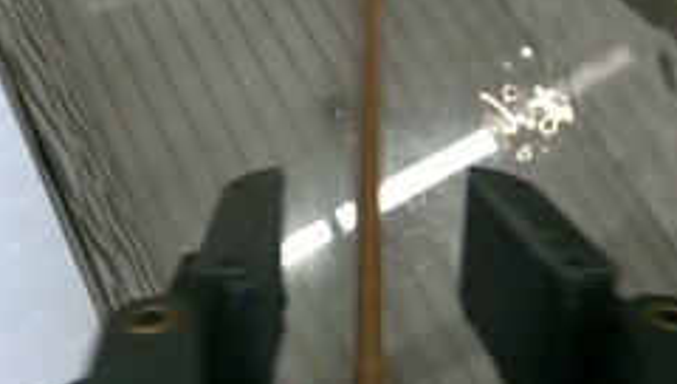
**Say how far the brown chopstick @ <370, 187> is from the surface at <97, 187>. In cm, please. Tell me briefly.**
A string stretched from the brown chopstick @ <370, 187> to the surface at <97, 187> would measure 8.4 cm.

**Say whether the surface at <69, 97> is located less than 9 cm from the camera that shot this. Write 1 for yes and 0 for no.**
0

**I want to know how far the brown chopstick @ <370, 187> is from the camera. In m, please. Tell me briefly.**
The brown chopstick @ <370, 187> has a depth from the camera of 0.201 m.

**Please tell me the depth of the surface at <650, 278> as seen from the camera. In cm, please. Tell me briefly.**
The depth of the surface at <650, 278> is 19.6 cm.

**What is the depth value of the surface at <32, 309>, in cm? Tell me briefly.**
The estimated depth of the surface at <32, 309> from the camera is 19.1 cm.

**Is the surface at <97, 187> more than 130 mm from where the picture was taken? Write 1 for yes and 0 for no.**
1

